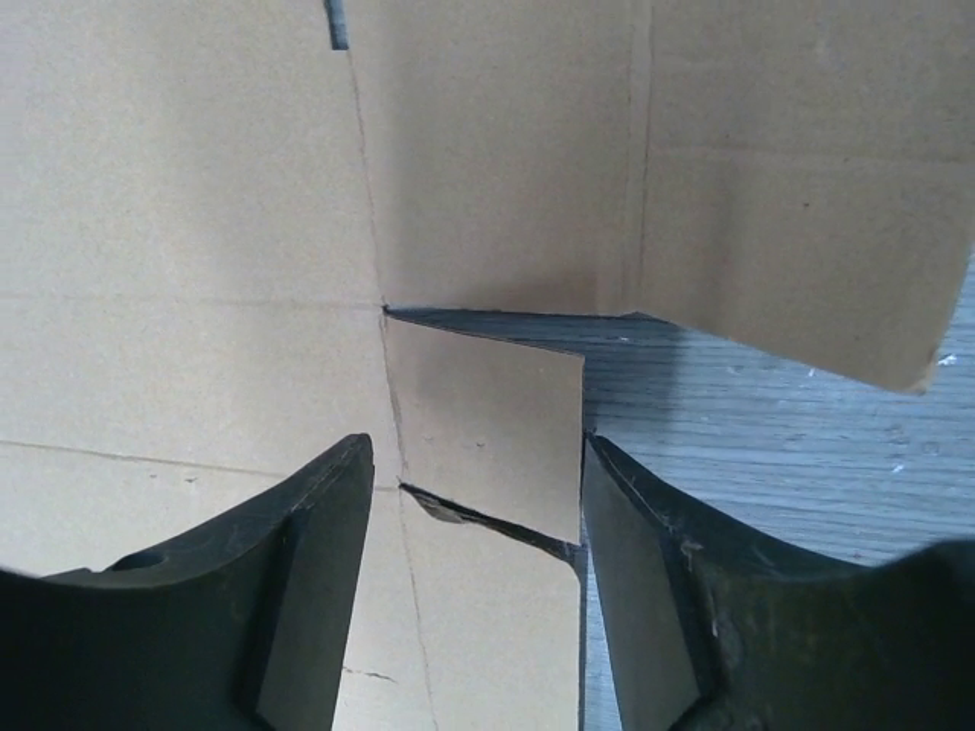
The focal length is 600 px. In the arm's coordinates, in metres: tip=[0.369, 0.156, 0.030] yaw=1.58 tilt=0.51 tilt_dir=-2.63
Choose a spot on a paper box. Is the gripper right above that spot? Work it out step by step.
Paper box: at (747, 174)
Spot straight below the gripper: (484, 418)
Error right in the picture ≈ 0.055 m
Error up in the picture ≈ 0.066 m
Picture right, in the arm's axes = (cos(yaw), sin(yaw)) = (cos(1.58), sin(1.58)) = (-0.009, 1.000)
Picture up, in the arm's axes = (-sin(yaw), cos(yaw)) = (-1.000, -0.009)
Move = error right × picture right + error up × picture up = 0.055 × (-0.009, 1.000) + 0.066 × (-1.000, -0.009) = (-0.066, 0.054) m
Goal = tip + move = (0.369, 0.156) + (-0.066, 0.054) = (0.303, 0.210) m
Length of the move = √((-0.066)² + 0.054²) = 0.085 m
Lined up (within 0.02 m)? 0.085 ≥ 0.02, so no
